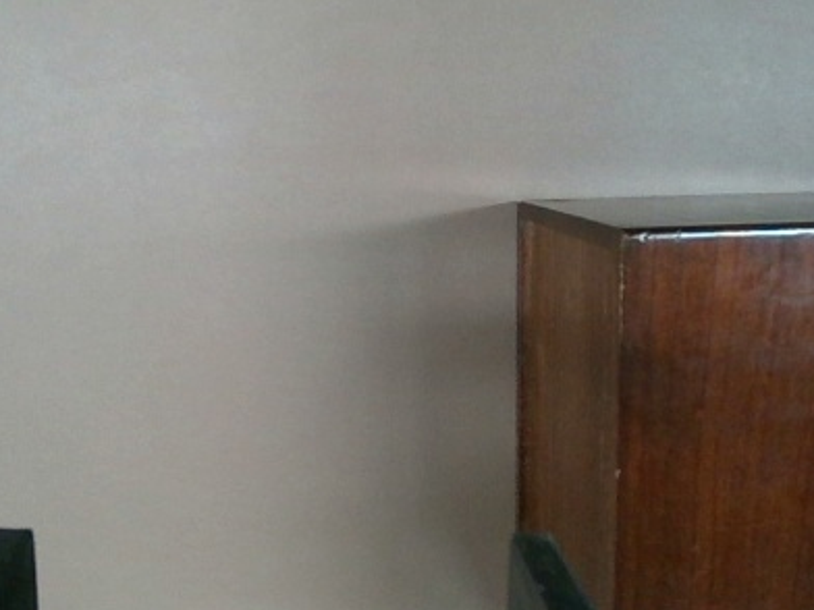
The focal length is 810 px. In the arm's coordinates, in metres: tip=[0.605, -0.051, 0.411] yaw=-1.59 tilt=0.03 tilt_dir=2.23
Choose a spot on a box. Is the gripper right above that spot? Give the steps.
Box: pixel (773, 432)
Where the gripper would land: (322, 297)
Offset right in the picture ≈ 0.213 m
Offset up in the picture ≈ -0.039 m
Picture right, in the arm's axes = (cos(yaw), sin(yaw)) = (cos(-1.59), sin(-1.59)) = (-0.019, -1.000)
Picture up, in the arm's axes = (-sin(yaw), cos(yaw)) = (1.000, -0.019)
Move = offset right × picture right + offset up × picture up = 0.213 × (-0.019, -1.000) + (-0.039) × (1.000, -0.019) = (-0.043, -0.212) m
New position = tip + move = (0.605, -0.051) + (-0.043, -0.212) = (0.562, -0.263) m
Length of the move = √((-0.043)² + (-0.212)²) = 0.216 m
Lined up (within 0.02 m)? 0.216 ≥ 0.02, so no
